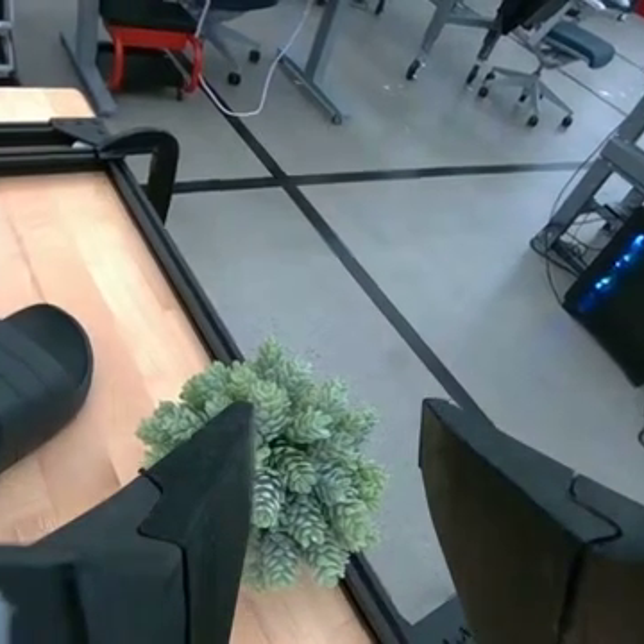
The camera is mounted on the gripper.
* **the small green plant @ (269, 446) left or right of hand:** left
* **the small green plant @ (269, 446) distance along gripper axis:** 182 mm
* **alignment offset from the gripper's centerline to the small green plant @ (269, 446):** left 17 mm, down 120 mm
